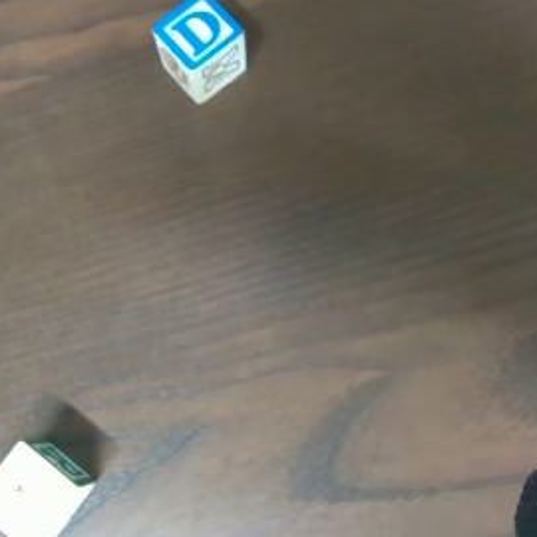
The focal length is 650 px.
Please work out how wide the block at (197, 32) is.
3.5 cm
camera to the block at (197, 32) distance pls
27.6 cm
